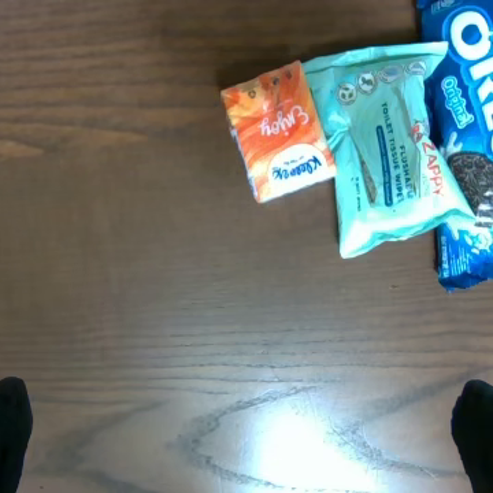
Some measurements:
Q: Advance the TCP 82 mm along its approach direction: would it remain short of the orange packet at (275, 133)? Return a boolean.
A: True
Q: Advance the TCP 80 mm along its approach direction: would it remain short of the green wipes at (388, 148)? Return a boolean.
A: True
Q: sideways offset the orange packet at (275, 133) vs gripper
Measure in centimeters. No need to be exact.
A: 2 cm right
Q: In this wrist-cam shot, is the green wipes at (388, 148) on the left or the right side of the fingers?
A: Right
